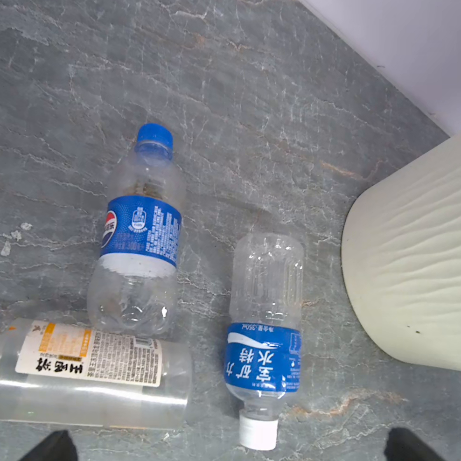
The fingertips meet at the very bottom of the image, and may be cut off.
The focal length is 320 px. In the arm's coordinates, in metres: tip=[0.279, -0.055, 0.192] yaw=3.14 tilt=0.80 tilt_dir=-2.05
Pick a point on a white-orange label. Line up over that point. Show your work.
White-orange label: pixel (66, 352)
Going straight down, the gripper lands at: (138, 398)
Gap right in the picture ~ -0.044 m
Gap up in the picture ~ 0.028 m
Picture right, in the arm's axes = (cos(yaw), sin(yaw)) = (cos(3.14), sin(3.14)) = (-1.000, 0.002)
Picture up, in the arm's axes = (-sin(yaw), cos(yaw)) = (-0.002, -1.000)
Move = gap right * picture right + gap up * picture up = -0.044 * (-1.000, 0.002) + 0.028 * (-0.002, -1.000) = (0.044, -0.028) m
Target = tip + move = (0.279, -0.055) + (0.044, -0.028) = (0.323, -0.083) m
Distance to move = sqrt(0.044**2 + (-0.028)**2) = 0.052 m
Lined up before moving (within 0.02 m)? 0.052 >= 0.02, so no
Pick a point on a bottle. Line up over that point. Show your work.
Bottle: pixel (262, 358)
Going straight down, the gripper lands at: (138, 398)
Gap right in the picture ~ 0.091 m
Gap up in the picture ~ 0.023 m
Picture right, in the arm's axes = (cos(yaw), sin(yaw)) = (cos(3.14), sin(3.14)) = (-1.000, 0.002)
Picture up, in the arm's axes = (-sin(yaw), cos(yaw)) = (-0.002, -1.000)
Move = gap right * picture right + gap up * picture up = 0.091 * (-1.000, 0.002) + 0.023 * (-0.002, -1.000) = (-0.091, -0.023) m
Target = tip + move = (0.279, -0.055) + (-0.091, -0.023) = (0.188, -0.078) m
Distance to move = sqrt((-0.091)**2 + (-0.023)**2) = 0.094 m
Lined up before moving (within 0.02 m)? 0.094 >= 0.02, so no
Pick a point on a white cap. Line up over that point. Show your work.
White cap: pixel (256, 431)
Going straight down, the gripper lands at: (138, 398)
Gap right in the picture ~ 0.095 m
Gap up in the picture ~ -0.030 m
Picture right, in the arm's axes = (cos(yaw), sin(yaw)) = (cos(3.14), sin(3.14)) = (-1.000, 0.002)
Picture up, in the arm's axes = (-sin(yaw), cos(yaw)) = (-0.002, -1.000)
Move = gap right * picture right + gap up * picture up = 0.095 * (-1.000, 0.002) + (-0.030) * (-0.002, -1.000) = (-0.095, 0.030) m
Target = tip + move = (0.279, -0.055) + (-0.095, 0.030) = (0.184, -0.025) m
Distance to move = sqrt((-0.095)**2 + 0.030**2) = 0.100 m
Lined up before moving (within 0.02 m)? 0.100 >= 0.02, so no
